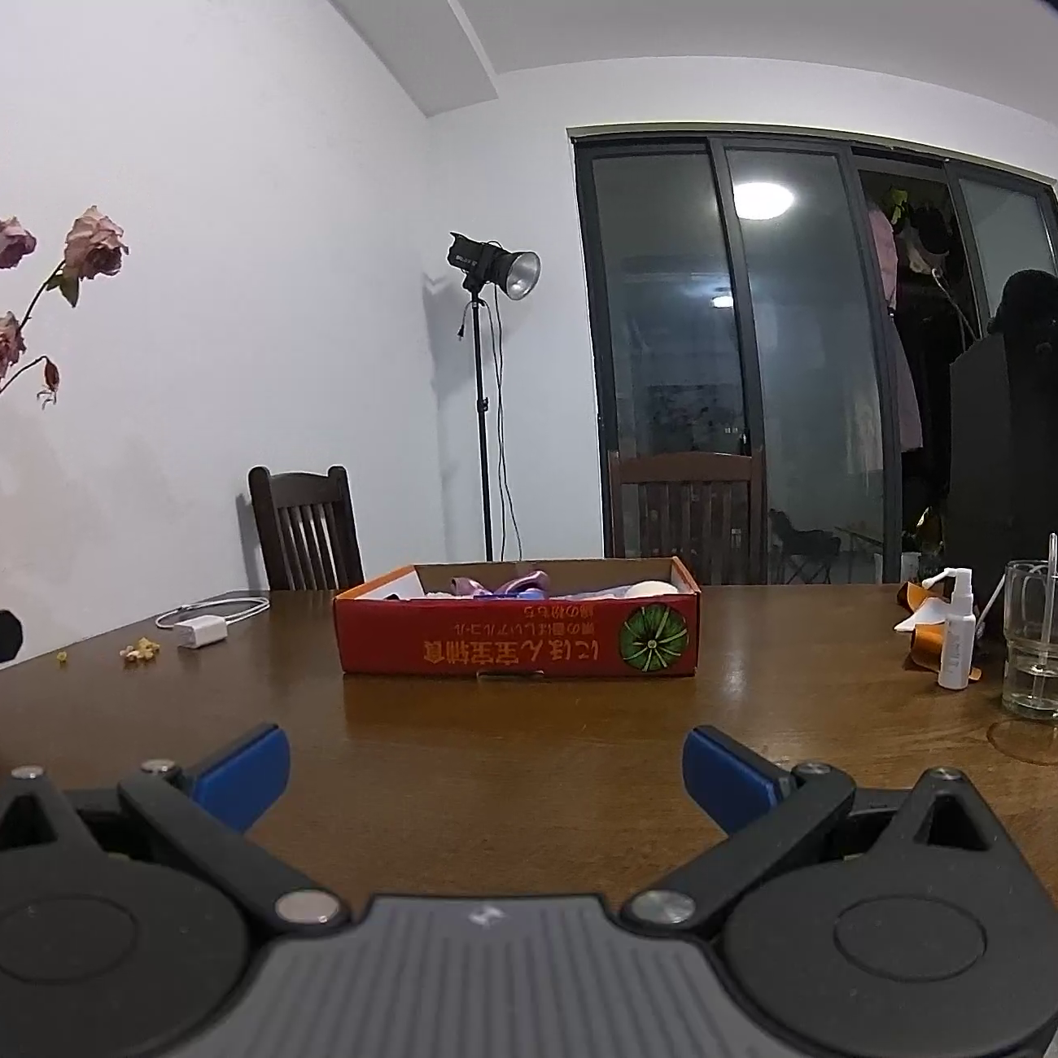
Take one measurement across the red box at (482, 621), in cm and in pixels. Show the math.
Real size ≈ 32.6 cm
Endpoints: (333, 624), (701, 617)
Size in pixels = √((701 - 333)² + (624 - 617)²) = 368 px
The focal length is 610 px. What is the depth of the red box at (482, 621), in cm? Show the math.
Depth = focal length × real size / size in pixels = 610 × 32.6 / 368 = 54.0 cm
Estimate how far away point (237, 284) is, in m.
1.066
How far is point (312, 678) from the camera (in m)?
0.547
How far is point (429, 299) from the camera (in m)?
2.130
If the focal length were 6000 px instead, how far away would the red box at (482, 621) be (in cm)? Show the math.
Depth = focal length × real size / size in pixels = 6000 × 32.6 / 368 = 531.5 cm
